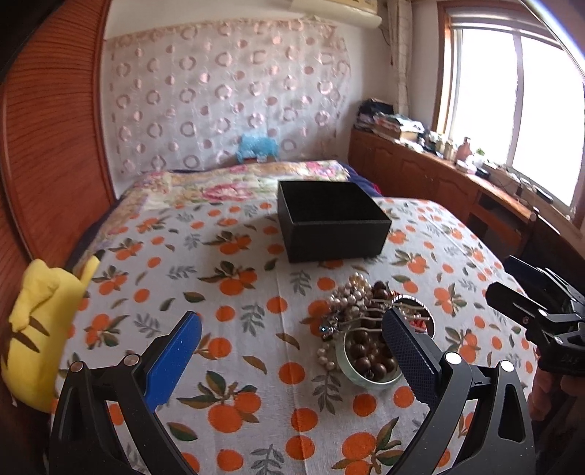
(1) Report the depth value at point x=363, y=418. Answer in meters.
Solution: Approximately 0.13 m.
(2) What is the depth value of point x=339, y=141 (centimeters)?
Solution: Approximately 210 cm.
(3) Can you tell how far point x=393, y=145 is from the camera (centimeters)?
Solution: Approximately 157 cm.
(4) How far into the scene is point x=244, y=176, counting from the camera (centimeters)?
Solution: Approximately 128 cm.
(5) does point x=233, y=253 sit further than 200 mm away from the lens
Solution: Yep.
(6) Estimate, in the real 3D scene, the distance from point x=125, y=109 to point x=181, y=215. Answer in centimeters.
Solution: Approximately 200 cm.
